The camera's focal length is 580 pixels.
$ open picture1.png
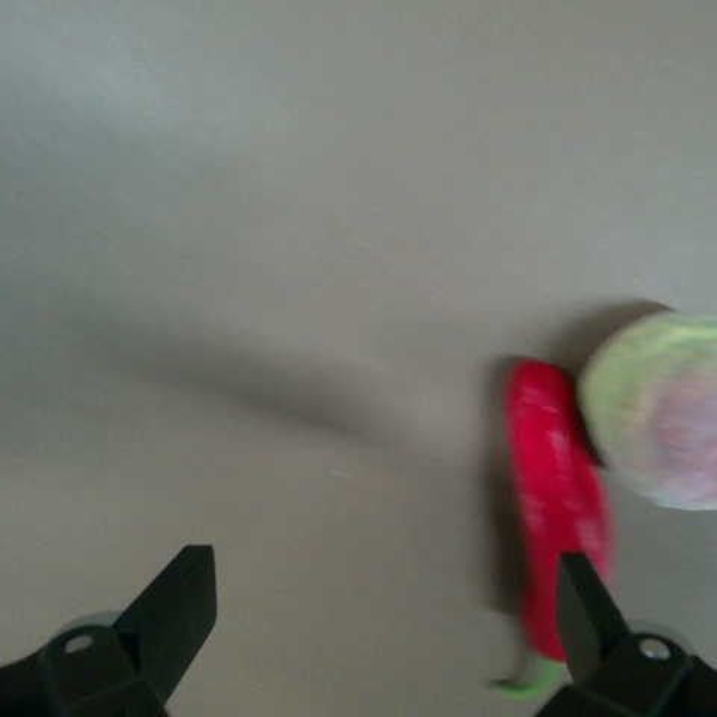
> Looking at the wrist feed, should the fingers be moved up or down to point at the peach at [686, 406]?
up
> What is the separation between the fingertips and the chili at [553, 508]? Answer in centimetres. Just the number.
10.6
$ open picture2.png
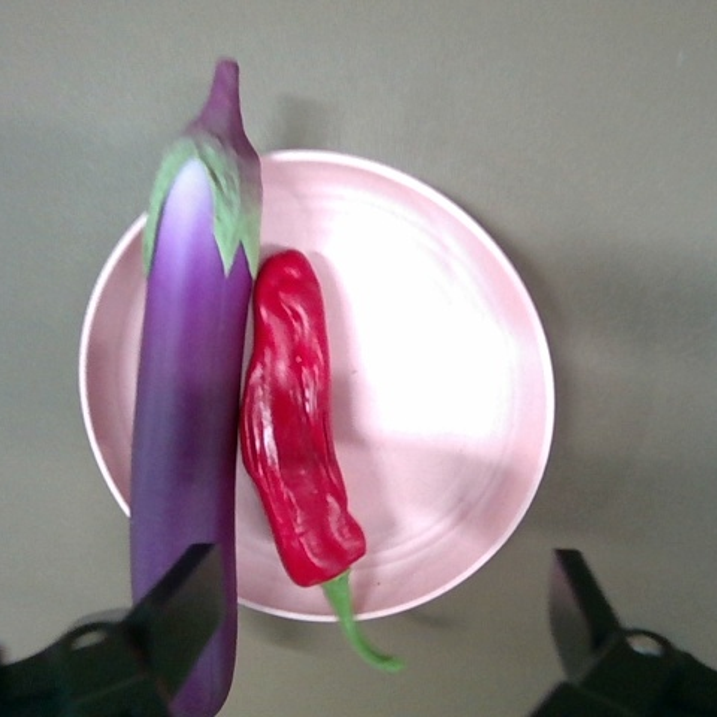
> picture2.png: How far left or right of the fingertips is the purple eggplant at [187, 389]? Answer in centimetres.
left 7.2
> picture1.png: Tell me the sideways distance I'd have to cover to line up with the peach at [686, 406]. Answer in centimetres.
right 10.3
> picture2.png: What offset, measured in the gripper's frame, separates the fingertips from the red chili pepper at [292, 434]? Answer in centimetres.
left 4.1, up 3.0, forward 6.3
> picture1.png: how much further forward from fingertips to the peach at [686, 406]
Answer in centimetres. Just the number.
4.3
